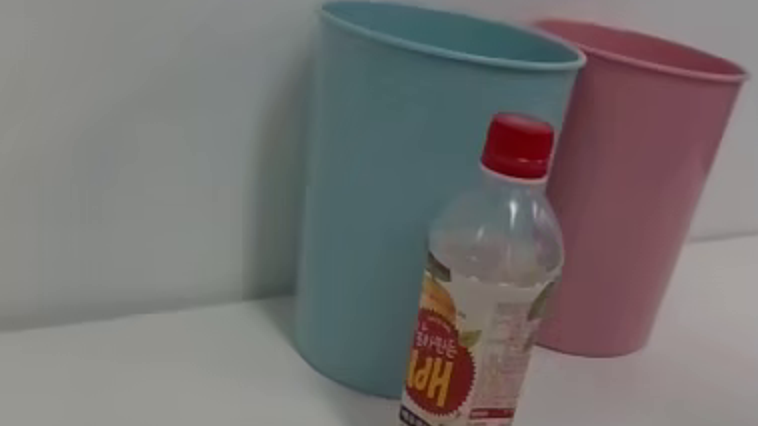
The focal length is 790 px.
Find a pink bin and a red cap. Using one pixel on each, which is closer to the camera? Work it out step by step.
Pink bin: pixel (637, 143), depth ≈ 53.1 cm
Red cap: pixel (521, 147), depth ≈ 35.0 cm
Comparison: 35.0 < 53.1
Closer to the camera: red cap
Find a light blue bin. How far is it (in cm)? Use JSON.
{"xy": [397, 117], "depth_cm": 42.6}
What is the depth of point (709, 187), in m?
0.853
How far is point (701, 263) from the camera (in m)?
0.837
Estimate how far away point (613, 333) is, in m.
0.611
